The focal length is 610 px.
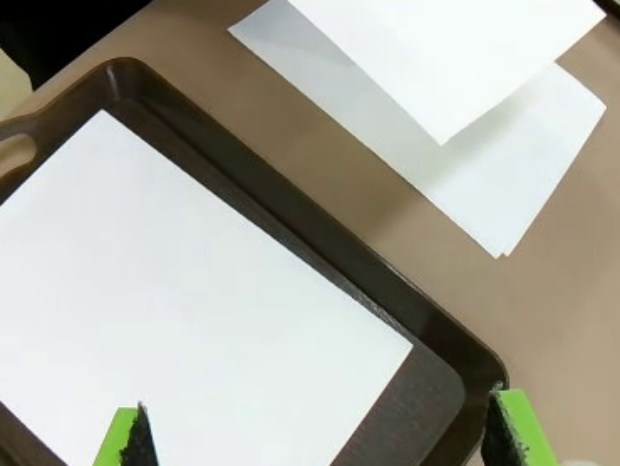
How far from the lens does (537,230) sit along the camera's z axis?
1.562 ft

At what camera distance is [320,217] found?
16.62 inches

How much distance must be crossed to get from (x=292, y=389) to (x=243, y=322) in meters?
0.056

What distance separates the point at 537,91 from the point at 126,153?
1.217 ft

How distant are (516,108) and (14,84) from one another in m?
1.332

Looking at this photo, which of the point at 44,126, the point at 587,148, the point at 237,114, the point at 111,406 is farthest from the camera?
the point at 587,148

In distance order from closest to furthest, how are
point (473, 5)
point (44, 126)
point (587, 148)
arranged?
point (473, 5)
point (44, 126)
point (587, 148)

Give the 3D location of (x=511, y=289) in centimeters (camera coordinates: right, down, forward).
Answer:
(15.7, 4.4, 45.3)

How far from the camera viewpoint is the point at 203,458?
369mm

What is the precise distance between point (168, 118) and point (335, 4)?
15.7cm

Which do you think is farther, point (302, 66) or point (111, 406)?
point (302, 66)

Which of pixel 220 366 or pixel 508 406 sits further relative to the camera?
pixel 220 366

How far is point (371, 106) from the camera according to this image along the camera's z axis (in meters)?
0.495

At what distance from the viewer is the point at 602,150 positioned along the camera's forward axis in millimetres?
521

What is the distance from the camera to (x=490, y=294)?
44.9cm

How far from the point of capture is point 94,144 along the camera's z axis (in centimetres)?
43.9

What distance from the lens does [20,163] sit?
42.4cm

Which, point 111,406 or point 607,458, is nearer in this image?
point 111,406

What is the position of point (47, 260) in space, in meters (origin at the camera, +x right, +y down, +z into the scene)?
(-0.185, 0.020, 0.401)

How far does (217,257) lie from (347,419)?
14.4 cm

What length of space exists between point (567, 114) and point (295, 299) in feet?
1.037

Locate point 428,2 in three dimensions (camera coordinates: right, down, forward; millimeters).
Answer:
(82, -158, 392)

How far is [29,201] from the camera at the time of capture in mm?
414
